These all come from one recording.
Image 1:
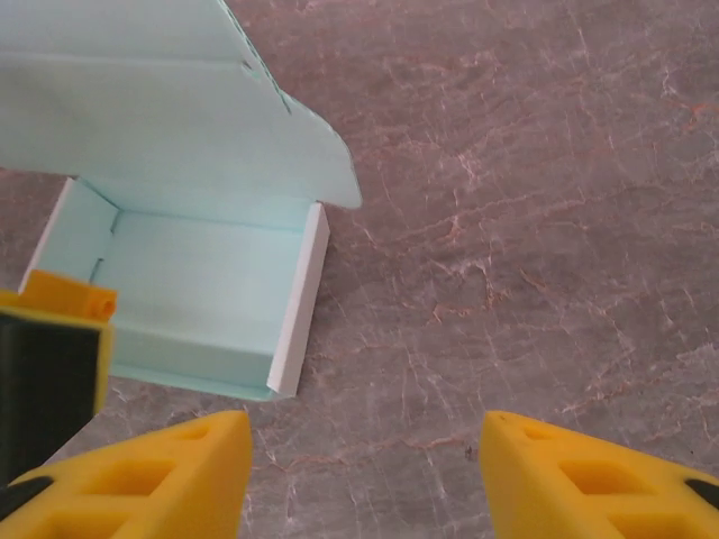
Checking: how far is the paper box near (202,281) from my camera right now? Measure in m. ~0.274 m
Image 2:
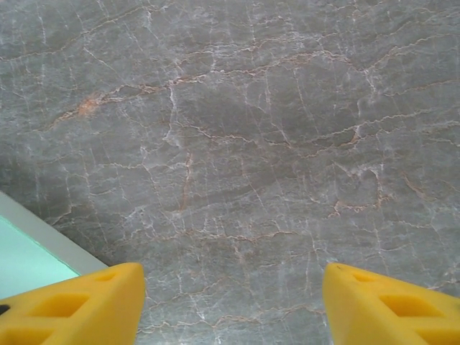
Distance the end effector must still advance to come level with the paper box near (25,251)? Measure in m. ~0.079 m
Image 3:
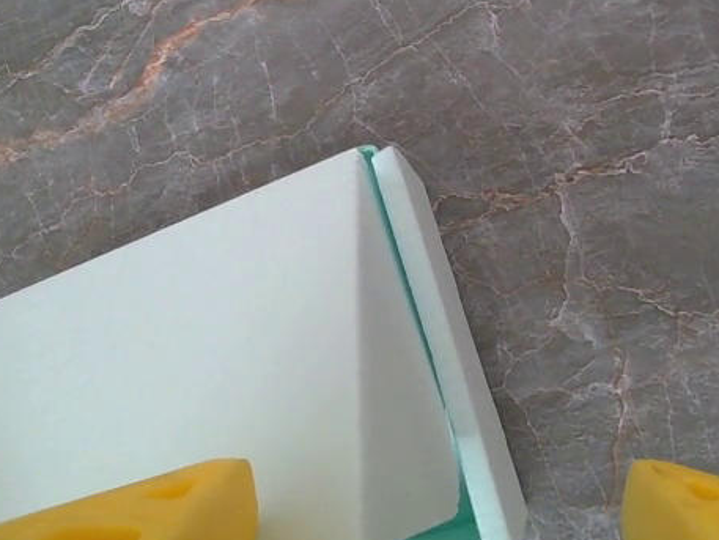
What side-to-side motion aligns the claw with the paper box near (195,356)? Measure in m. Left 0.059 m
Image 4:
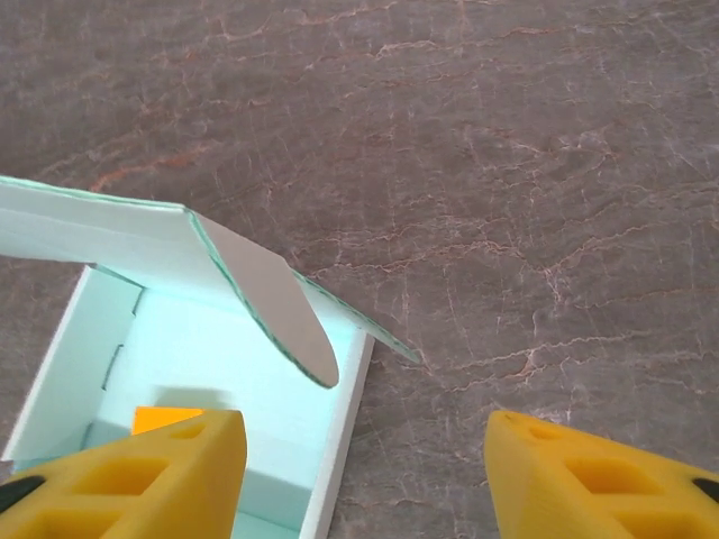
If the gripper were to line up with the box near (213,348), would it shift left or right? Left
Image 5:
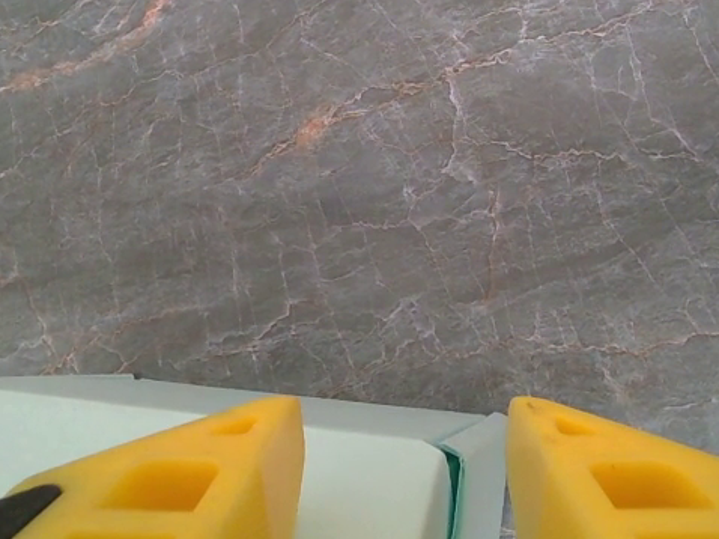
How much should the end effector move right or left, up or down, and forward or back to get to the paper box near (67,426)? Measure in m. Left 0.078 m, down 0.033 m and forward 0.030 m
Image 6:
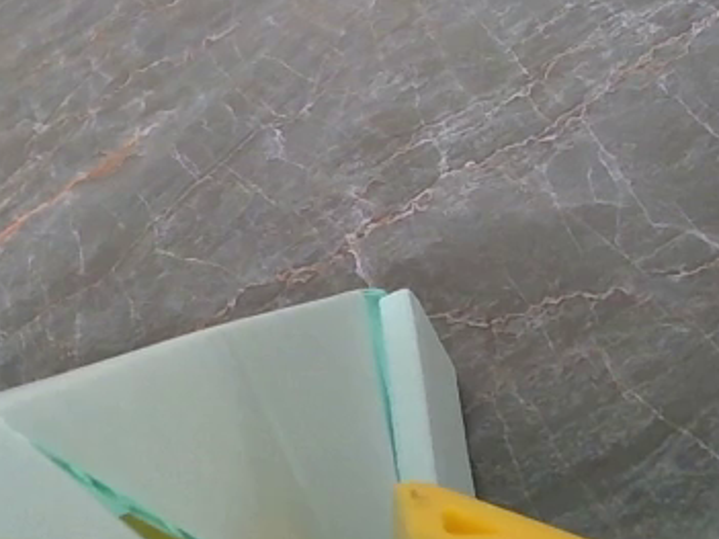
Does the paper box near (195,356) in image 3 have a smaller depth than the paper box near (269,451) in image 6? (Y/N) N
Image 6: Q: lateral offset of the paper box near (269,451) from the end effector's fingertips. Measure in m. Left 0.009 m
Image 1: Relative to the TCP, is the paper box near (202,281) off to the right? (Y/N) N
